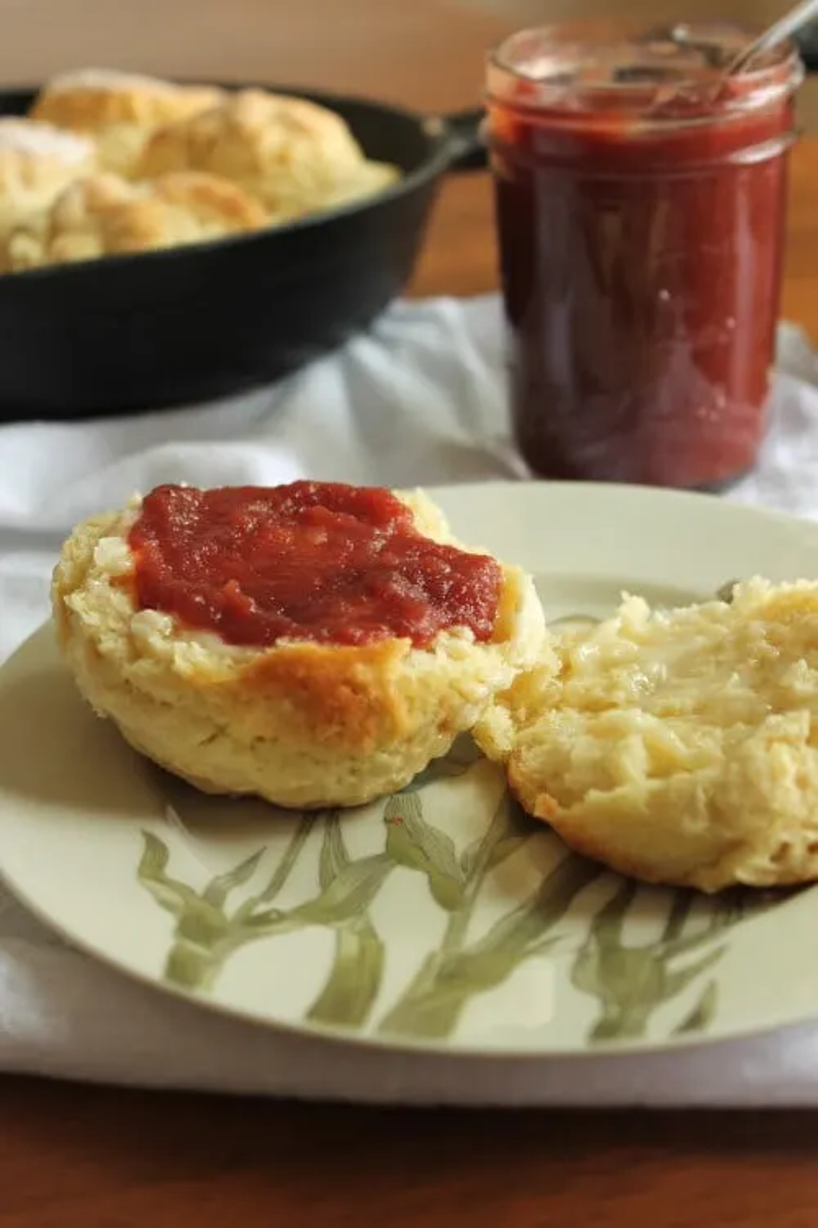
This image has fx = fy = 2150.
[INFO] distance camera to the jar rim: 47.8 centimetres
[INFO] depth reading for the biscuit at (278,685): 35.6 centimetres
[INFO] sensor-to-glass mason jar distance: 45.2 centimetres
